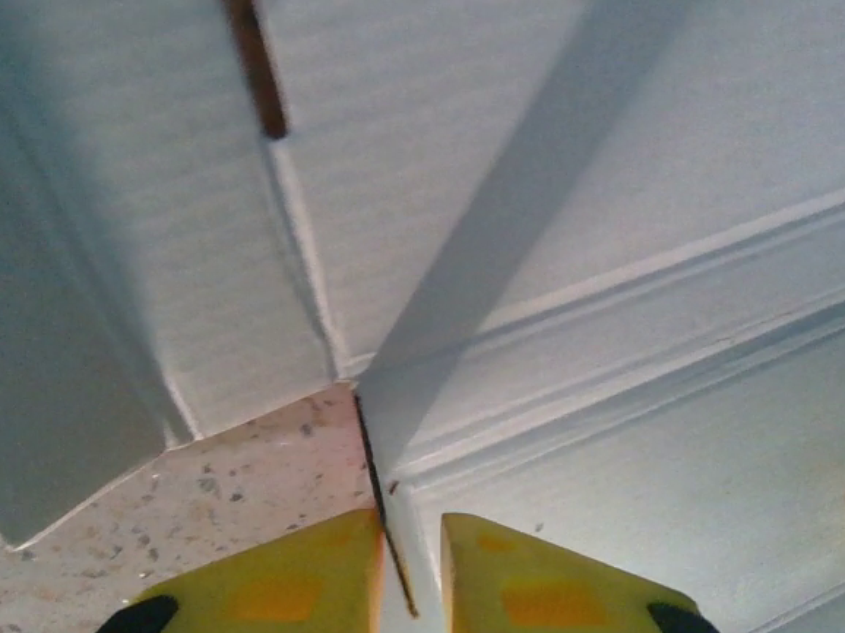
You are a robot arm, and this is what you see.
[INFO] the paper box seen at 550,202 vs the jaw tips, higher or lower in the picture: higher
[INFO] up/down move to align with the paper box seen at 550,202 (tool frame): up 4.7 centimetres
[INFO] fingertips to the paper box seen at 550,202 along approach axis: 3.6 centimetres
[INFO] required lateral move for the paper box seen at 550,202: right
